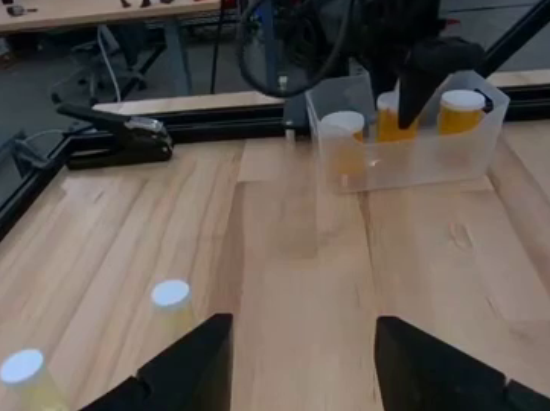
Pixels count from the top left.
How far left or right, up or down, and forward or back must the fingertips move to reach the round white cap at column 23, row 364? 15.9 cm left, 10.7 cm down and 16.1 cm forward.
